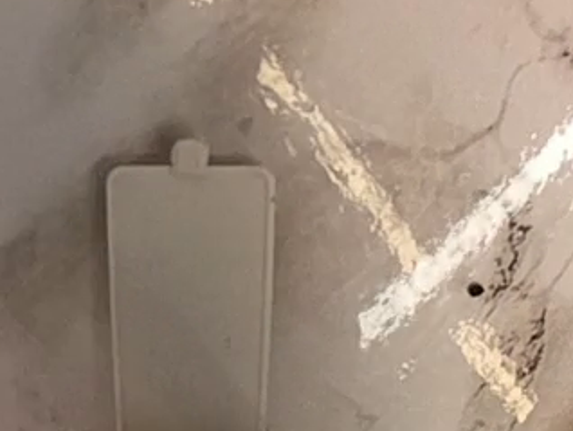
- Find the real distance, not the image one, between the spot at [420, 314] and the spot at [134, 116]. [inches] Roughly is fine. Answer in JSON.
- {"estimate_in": 2}
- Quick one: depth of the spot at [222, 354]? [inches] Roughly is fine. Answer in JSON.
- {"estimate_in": 4}
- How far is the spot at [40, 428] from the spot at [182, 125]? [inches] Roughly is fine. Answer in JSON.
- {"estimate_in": 2}
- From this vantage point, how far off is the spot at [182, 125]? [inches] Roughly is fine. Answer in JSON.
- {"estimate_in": 3}
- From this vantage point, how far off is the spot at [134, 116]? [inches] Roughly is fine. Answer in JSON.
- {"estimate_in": 3}
